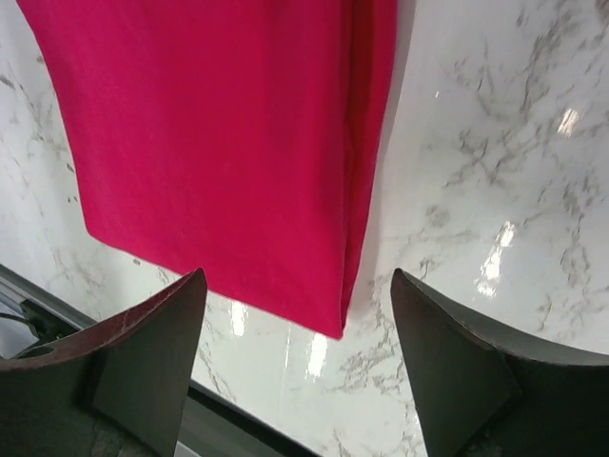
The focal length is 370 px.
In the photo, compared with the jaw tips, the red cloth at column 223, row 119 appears higher.
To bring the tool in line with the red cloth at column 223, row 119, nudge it left.
